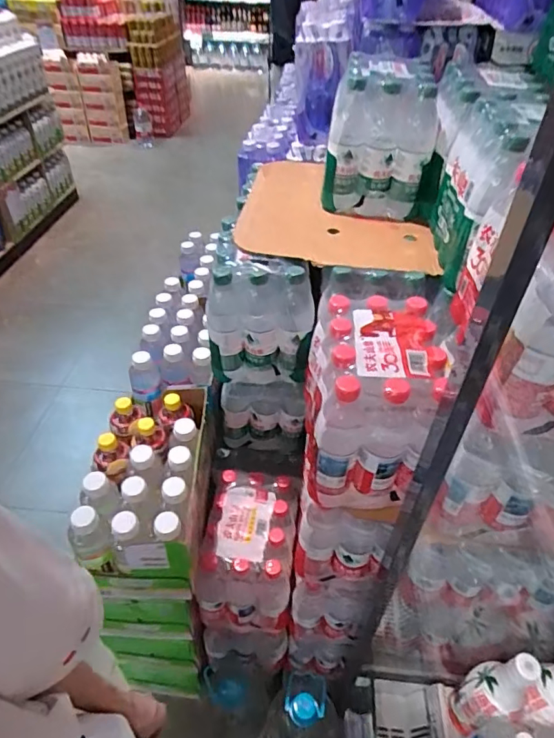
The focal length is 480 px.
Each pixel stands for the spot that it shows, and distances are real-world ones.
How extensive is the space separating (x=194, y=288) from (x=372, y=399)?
2.440 feet

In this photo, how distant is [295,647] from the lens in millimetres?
1048

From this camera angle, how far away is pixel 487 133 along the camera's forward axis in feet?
2.308

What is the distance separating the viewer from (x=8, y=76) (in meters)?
2.227

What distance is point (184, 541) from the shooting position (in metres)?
0.731

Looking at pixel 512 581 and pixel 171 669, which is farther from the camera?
pixel 171 669

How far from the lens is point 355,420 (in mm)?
639

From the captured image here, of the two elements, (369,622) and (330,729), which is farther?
(330,729)

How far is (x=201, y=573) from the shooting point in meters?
0.889

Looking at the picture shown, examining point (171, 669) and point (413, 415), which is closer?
point (413, 415)

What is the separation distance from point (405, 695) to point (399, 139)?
1106 millimetres

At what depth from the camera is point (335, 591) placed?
86.7 cm

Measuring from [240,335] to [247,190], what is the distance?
0.372m

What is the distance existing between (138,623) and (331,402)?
64.8cm

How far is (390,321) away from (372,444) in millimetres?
182

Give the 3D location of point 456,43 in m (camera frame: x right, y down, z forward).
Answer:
(0.369, -0.670, 0.995)

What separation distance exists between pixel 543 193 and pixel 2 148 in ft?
8.736

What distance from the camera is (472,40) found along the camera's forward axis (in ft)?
3.260

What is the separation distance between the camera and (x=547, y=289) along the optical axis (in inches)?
17.78

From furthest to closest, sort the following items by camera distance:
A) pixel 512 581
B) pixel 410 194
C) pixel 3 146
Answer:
1. pixel 3 146
2. pixel 410 194
3. pixel 512 581

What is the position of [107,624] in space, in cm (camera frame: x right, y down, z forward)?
(-33.3, 50.3, 95.0)

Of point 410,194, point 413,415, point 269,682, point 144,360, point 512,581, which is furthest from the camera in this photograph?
point 269,682

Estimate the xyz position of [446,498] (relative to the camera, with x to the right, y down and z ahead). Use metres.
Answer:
(0.225, 0.172, 0.642)
